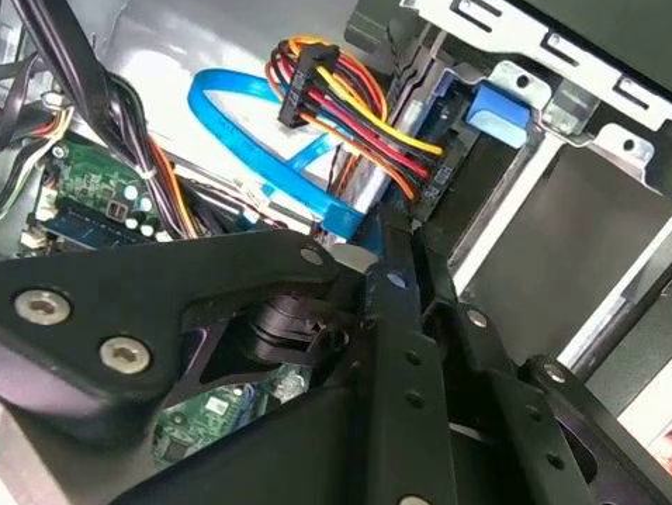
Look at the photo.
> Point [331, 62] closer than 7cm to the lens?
no
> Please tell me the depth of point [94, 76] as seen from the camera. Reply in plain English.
It's roughly 20.0cm from the lens.
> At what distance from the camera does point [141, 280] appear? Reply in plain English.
Point [141, 280] sits about 8.3cm away.
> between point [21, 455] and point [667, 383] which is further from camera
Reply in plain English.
Looks like point [667, 383].
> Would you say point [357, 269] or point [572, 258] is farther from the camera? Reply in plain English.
Point [572, 258] is further.
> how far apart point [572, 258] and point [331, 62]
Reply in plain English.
~13.0cm
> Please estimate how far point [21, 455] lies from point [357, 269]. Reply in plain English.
Roughly 7.4cm.
